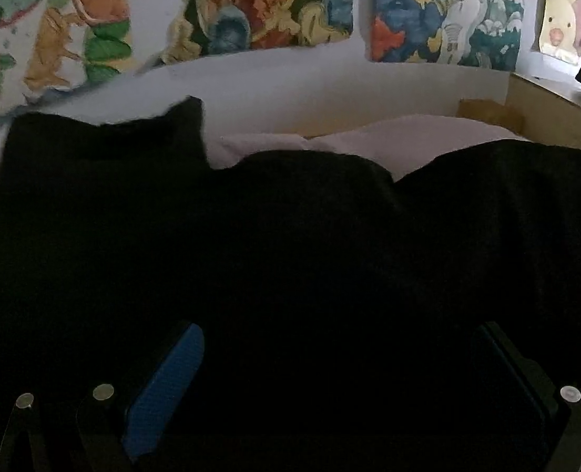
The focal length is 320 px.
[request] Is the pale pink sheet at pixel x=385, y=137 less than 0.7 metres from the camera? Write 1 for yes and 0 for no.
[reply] 1
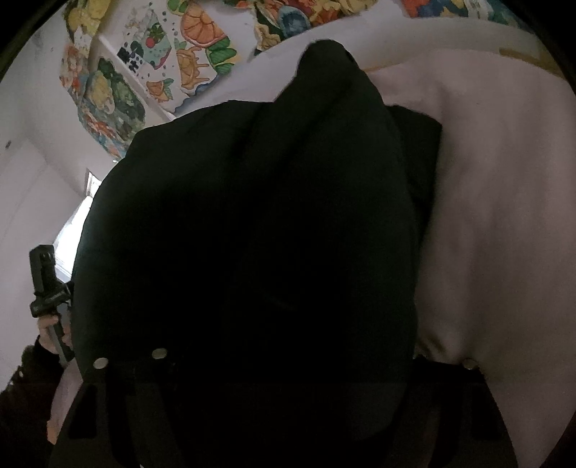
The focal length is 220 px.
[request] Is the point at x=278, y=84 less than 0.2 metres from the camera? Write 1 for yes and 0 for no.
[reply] 0
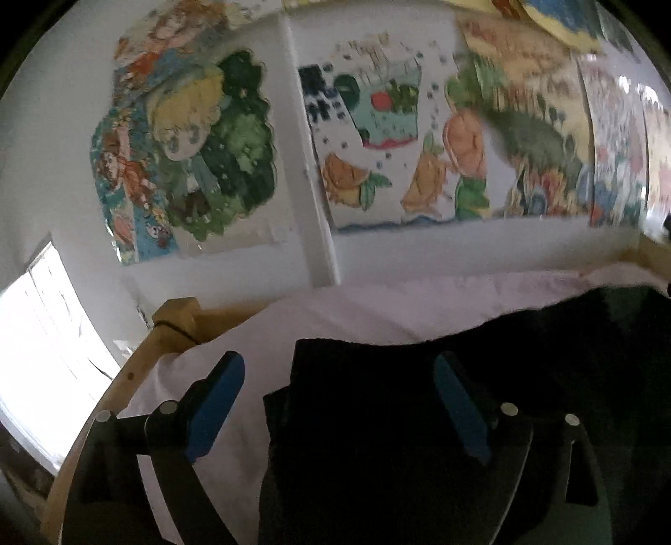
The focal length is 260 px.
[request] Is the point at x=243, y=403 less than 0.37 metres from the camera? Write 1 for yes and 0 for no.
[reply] 1
